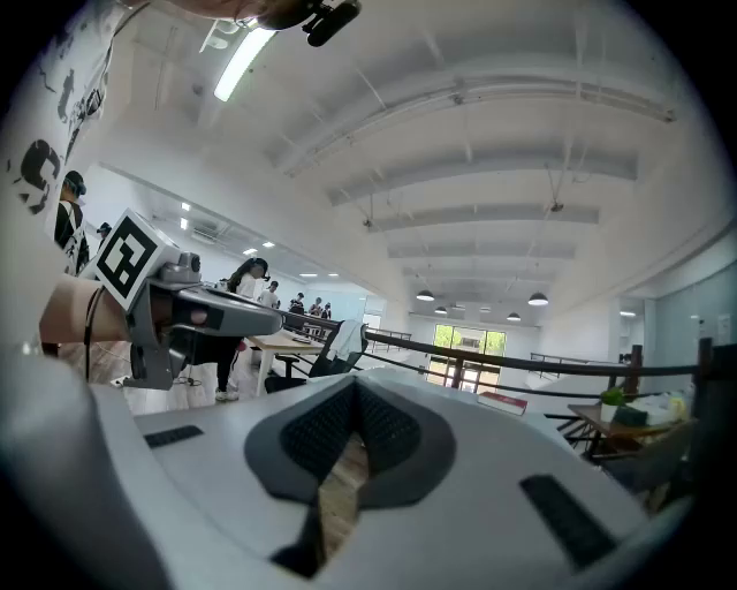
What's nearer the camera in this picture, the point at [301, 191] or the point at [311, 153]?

point at [311, 153]

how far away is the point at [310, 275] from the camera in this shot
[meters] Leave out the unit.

6.56

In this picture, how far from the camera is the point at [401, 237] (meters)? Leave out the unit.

5.19

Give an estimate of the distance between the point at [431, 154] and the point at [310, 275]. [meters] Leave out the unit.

5.51

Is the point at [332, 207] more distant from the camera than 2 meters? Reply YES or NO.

YES.

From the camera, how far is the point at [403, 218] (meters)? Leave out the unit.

4.35

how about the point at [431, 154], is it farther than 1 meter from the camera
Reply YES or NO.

YES.

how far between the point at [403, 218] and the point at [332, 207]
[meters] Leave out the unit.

1.88

